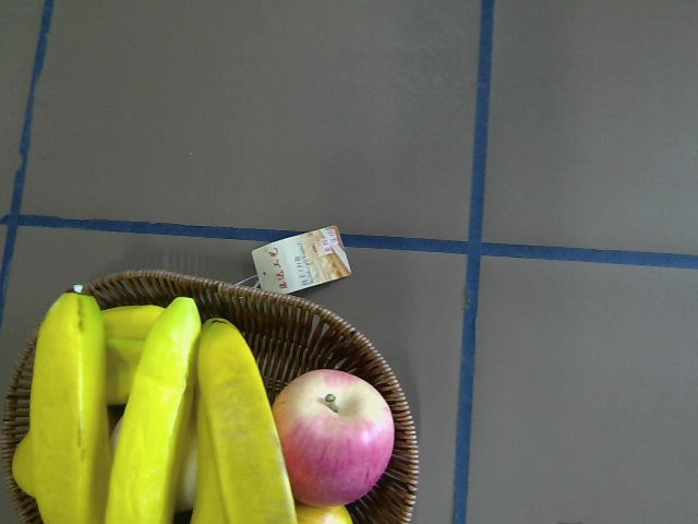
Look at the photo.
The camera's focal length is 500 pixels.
Question: How far away from the viewer does the spot at (503,140) sit in inches? Round it. Just the number.
Answer: 16

Question: How far does the spot at (96,85) lie from the point of view of this shot in inches? Round it. Just the number.
Answer: 18

Question: 20 inches: is the spot at (219,487) farther than that from the camera? Write 1 for yes and 0 for no.
Answer: 0

Question: Find the real distance, not the image one, between the spot at (611,378) and the spot at (200,399). Report lengths in inches. Round it. Just the number.
Answer: 11

Question: Does the camera see the spot at (611,378) at a greater distance than the spot at (200,399)? Write 1 for yes and 0 for no.
Answer: 1

Question: For this image, determine the depth of the spot at (537,223). Report lengths in inches. Round it. Just the number.
Answer: 15

